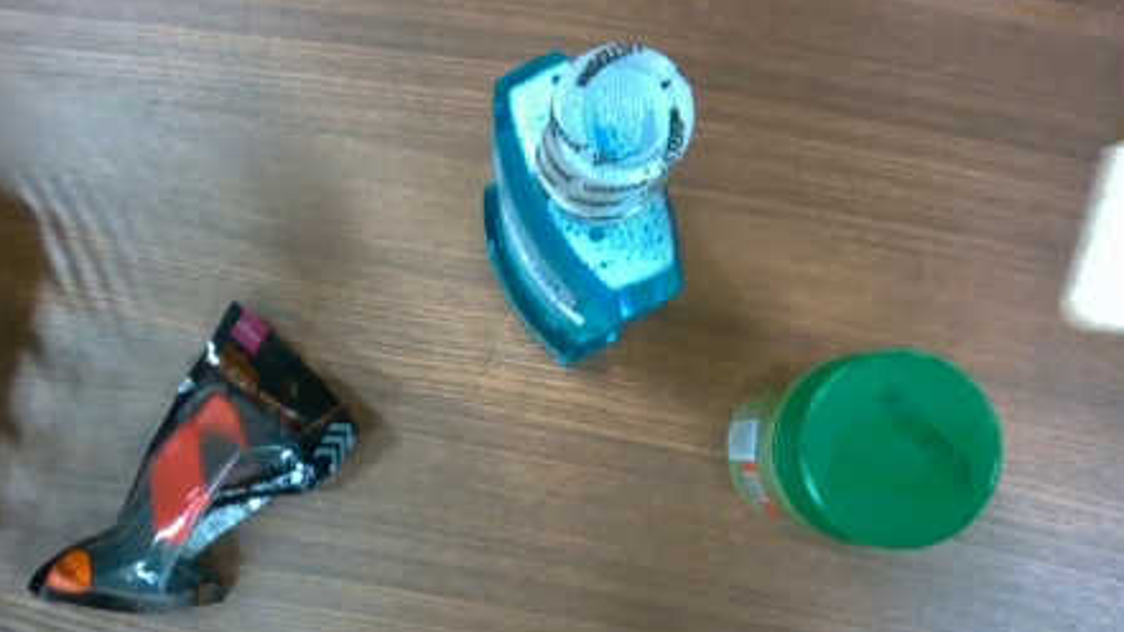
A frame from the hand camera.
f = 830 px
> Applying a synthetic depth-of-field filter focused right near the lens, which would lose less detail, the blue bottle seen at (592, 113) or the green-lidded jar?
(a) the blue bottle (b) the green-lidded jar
a
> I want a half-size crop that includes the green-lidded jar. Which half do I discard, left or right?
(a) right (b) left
b
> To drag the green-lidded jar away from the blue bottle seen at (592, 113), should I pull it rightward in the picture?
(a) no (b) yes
b
